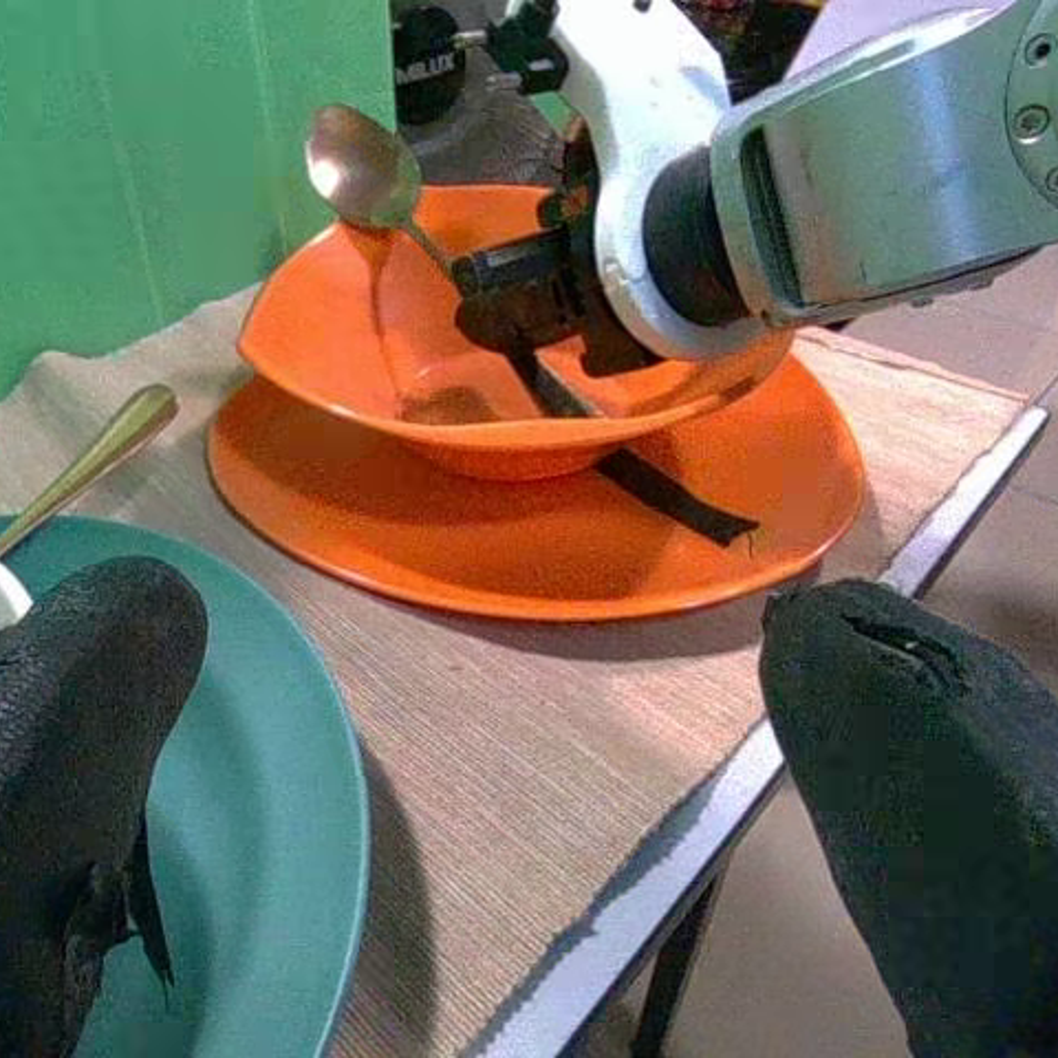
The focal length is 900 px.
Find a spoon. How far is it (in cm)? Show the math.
Location: (362, 173)
Opposite edges: (365, 228), (407, 148)
Size in the image = √((407 − 365)² + (228 − 148)²) = 90 px
Real size ≈ 3.6 cm
Distance from the camera = focal length × real size / size in the image = 900 × 3.6 / 90 = 36.0 cm
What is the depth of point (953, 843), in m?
0.069
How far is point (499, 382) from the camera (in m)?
0.340
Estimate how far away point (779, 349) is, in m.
0.261
